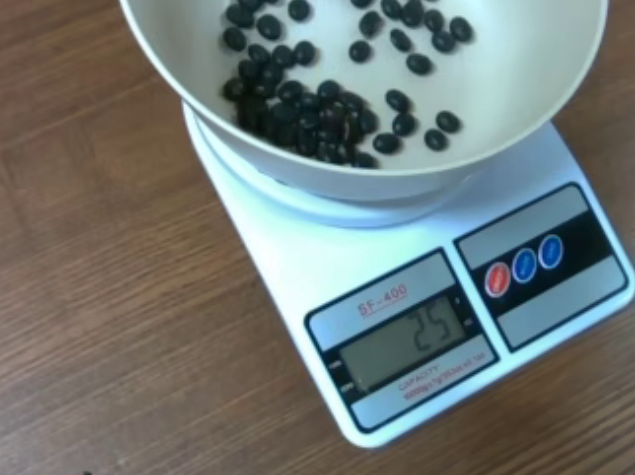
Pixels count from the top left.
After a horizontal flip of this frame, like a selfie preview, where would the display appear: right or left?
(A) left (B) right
(A) left
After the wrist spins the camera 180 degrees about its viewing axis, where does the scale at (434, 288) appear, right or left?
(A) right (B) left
(B) left
